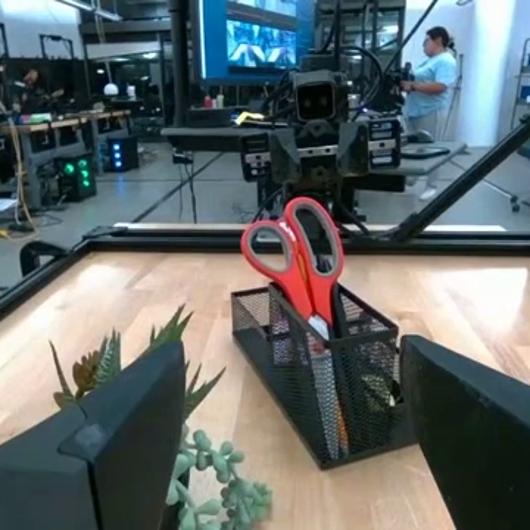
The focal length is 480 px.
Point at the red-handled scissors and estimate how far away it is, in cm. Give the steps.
Pixel: (306, 284)
Edge pixels: (280, 285), (336, 228)
Span in pixels = √((336 - 280)² + (285 - 228)²) = 80 px
True span ≈ 5.9 cm
Distance from the camera = focal length × true span / span in pixels = 480 × 5.9 / 80 = 35.4 cm
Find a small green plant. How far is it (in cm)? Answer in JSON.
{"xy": [245, 502], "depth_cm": 27.1}
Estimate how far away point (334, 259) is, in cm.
34.8
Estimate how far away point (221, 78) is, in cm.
132.3
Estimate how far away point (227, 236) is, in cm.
80.1
